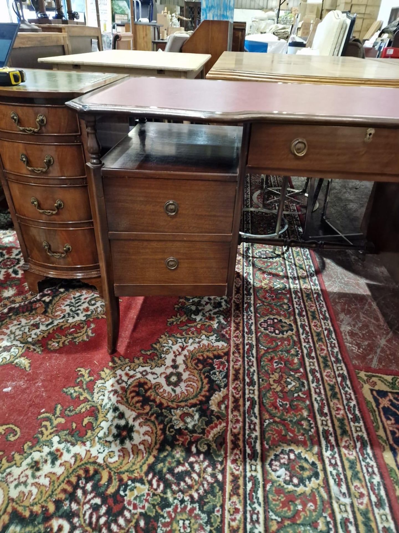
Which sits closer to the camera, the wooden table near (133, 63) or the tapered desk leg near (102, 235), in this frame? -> the tapered desk leg
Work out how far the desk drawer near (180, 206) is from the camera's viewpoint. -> 126 cm
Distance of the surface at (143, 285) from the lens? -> 139 cm
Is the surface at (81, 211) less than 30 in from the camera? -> no
